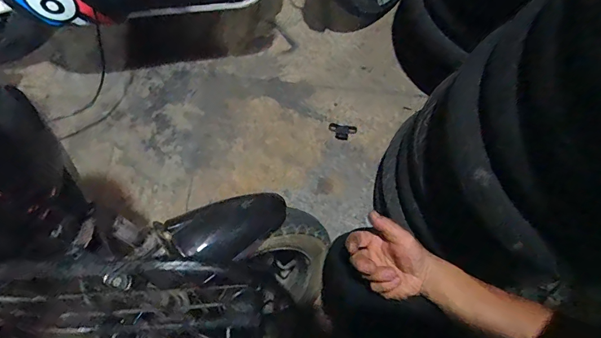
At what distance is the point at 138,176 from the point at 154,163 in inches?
1.71

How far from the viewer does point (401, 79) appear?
95.3 centimetres

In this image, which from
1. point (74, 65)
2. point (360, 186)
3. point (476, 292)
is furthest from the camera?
point (74, 65)

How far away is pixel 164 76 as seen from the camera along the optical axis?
95.2cm

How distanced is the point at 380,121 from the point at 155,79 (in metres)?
0.542

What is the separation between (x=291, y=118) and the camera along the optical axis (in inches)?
36.92

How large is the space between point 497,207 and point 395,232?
0.127 metres

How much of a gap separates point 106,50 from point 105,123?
175mm

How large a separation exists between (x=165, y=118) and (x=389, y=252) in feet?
2.088

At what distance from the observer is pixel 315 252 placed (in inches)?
26.25

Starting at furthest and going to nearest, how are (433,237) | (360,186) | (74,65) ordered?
(74,65) → (360,186) → (433,237)

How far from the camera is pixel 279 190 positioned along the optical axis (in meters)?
0.885

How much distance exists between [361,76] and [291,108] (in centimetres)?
18.5

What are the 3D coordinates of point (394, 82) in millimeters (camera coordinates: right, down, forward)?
(226, -207, 953)

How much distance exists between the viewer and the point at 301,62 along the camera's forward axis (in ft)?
3.137

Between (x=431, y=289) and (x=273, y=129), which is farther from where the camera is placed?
(x=273, y=129)

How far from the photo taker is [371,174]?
2.939ft

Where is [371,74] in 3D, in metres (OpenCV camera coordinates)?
(0.171, -0.227, 0.958)

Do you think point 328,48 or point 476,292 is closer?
point 476,292

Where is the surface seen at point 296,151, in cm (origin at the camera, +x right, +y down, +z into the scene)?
(-1.0, -3.9, 91.3)

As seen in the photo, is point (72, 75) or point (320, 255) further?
point (72, 75)

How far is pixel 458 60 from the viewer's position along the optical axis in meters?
0.822

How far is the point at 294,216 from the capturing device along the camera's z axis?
0.615 m
